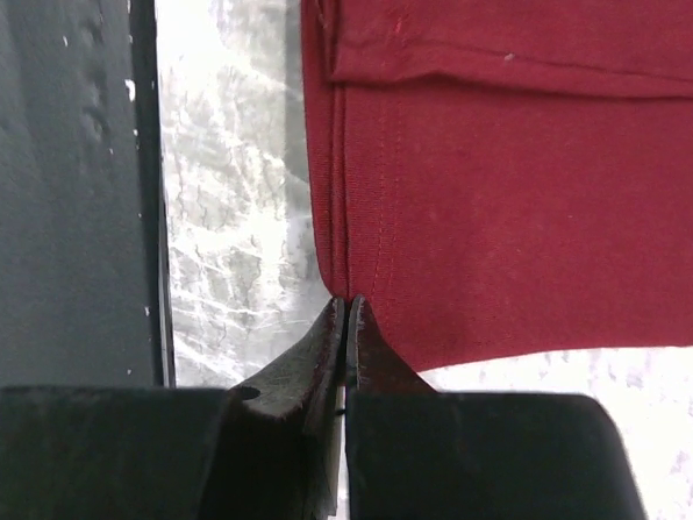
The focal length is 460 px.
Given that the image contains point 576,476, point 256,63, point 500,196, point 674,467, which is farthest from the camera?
point 674,467

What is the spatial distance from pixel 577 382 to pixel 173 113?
21.1 centimetres

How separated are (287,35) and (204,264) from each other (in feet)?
0.286

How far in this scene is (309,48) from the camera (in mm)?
152

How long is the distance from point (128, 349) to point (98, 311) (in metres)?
0.019

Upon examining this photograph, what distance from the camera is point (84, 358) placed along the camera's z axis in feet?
0.581

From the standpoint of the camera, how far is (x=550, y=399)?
1.30 inches

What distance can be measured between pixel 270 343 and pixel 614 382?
16.8 centimetres

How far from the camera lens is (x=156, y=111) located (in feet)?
0.511

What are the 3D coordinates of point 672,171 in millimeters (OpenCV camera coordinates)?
(137, -37, 184)

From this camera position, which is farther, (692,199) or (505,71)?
(692,199)

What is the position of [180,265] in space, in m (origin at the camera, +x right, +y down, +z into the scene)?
(-0.062, 0.002, 0.173)

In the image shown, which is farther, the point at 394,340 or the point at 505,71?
the point at 394,340

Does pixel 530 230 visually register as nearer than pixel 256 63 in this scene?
No

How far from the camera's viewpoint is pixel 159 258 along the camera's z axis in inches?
6.75

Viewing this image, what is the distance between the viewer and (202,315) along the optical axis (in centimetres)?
18.1

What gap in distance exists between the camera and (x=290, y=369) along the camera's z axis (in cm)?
8.9

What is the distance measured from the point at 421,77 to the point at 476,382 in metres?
0.134

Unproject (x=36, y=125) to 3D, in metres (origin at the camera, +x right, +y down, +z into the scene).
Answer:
(-0.100, -0.044, 0.150)

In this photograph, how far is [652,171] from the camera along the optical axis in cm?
18.2

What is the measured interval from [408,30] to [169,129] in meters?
0.089

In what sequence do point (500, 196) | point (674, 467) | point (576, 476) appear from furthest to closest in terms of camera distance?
point (674, 467) → point (500, 196) → point (576, 476)

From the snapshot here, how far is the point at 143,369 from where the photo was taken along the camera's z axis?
0.183m
